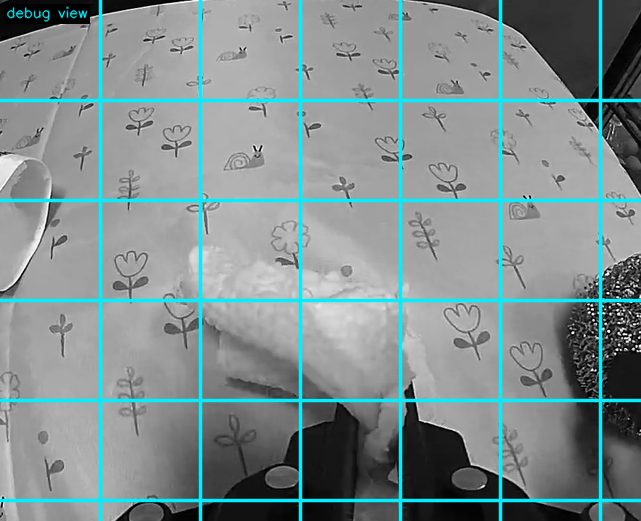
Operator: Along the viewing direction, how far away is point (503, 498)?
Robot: The distance from the camera to point (503, 498) is 6.5 cm.
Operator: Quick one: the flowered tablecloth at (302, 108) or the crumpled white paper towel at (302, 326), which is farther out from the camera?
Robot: Ranking the crumpled white paper towel at (302, 326) and the flowered tablecloth at (302, 108) by depth, the farther comes out as the flowered tablecloth.
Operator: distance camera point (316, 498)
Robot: Seen from the camera, point (316, 498) lies at a depth of 7.4 cm.
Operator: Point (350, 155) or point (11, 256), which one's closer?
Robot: Weighing point (11, 256) against point (350, 155) for camera distance, the nearer is point (11, 256).
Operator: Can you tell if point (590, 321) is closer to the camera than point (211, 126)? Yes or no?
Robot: yes
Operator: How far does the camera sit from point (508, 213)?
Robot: Seen from the camera, point (508, 213) lies at a depth of 19.9 cm.
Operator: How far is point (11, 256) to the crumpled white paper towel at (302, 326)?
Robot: In the real scene, point (11, 256) and the crumpled white paper towel at (302, 326) are separated by 13.8 cm, point to point.
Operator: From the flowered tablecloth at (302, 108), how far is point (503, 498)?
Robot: The distance of the flowered tablecloth at (302, 108) from point (503, 498) is about 20.8 cm.
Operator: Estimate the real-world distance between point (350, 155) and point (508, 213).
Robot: As the crow flies, point (350, 155) to point (508, 213) is 8.1 cm.
